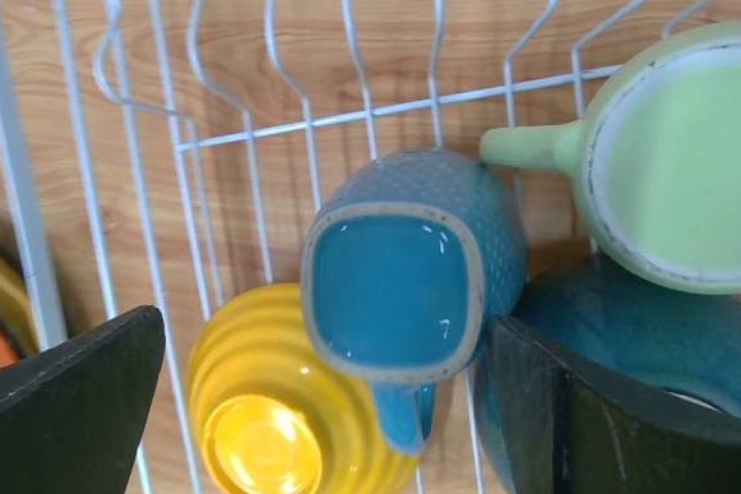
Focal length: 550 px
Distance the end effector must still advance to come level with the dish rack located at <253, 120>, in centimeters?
approx. 15.9 centimeters

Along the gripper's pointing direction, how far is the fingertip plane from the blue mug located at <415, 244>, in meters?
approx. 0.012 meters

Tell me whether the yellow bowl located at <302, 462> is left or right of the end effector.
left

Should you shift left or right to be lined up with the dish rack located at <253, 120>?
left

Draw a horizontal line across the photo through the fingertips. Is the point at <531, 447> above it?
nope

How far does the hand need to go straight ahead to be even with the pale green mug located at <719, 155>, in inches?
approx. 0.6 inches

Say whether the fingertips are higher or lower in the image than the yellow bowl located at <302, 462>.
higher

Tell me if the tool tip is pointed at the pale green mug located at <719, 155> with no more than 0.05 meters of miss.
nope

